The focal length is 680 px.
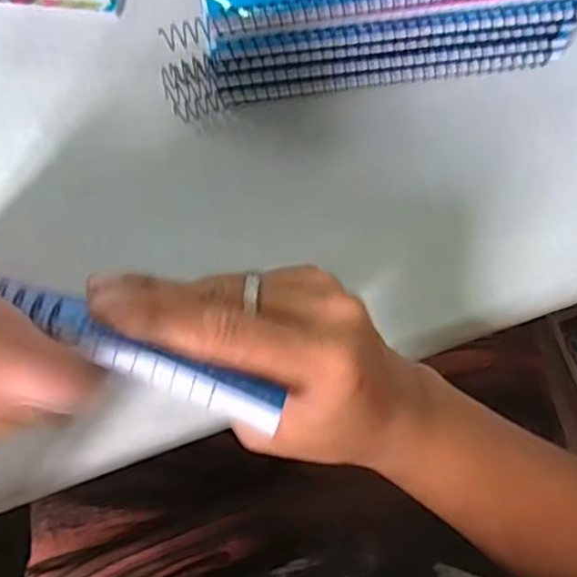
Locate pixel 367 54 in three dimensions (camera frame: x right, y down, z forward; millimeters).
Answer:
(41, -125, 358)

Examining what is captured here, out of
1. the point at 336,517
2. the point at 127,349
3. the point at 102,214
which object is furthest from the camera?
the point at 336,517

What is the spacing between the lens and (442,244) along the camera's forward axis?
0.37 meters

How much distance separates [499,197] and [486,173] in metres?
0.01

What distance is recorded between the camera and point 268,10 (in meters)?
0.33

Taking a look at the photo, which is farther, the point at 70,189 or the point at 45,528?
the point at 45,528

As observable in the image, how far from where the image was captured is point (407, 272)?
371mm

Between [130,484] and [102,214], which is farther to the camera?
[130,484]

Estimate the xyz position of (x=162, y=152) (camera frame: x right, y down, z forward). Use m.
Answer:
(-0.071, -0.077, 0.374)

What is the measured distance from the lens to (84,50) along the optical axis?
382mm

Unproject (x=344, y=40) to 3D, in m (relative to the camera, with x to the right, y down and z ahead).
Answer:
(0.029, -0.129, 0.347)

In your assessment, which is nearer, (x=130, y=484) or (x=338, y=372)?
(x=338, y=372)

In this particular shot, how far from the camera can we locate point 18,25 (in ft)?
1.26

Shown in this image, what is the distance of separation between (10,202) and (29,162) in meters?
0.03

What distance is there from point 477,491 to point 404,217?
0.15 metres

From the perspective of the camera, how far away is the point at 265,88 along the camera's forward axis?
0.37 meters

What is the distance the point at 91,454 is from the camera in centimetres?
34.0

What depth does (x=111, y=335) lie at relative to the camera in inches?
8.21

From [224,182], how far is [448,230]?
12.6 centimetres

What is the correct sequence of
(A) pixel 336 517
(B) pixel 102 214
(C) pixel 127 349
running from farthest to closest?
1. (A) pixel 336 517
2. (B) pixel 102 214
3. (C) pixel 127 349

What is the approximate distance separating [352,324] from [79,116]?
0.23 metres

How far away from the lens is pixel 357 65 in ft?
1.20
